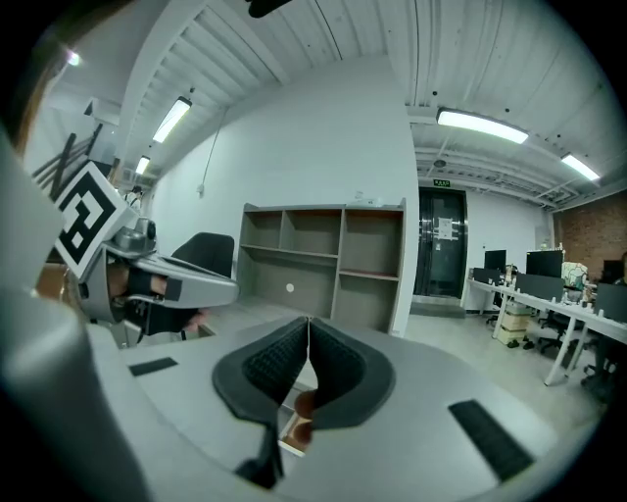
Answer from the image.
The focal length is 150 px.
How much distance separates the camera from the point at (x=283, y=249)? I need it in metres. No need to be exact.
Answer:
0.75
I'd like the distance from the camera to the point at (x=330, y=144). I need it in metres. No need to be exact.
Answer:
0.78
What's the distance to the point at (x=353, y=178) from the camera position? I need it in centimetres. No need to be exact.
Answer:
73
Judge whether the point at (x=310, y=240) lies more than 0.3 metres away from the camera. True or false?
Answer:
true
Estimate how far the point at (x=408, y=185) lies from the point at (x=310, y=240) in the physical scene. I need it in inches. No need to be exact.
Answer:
23
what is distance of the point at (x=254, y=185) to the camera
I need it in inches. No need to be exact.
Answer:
40
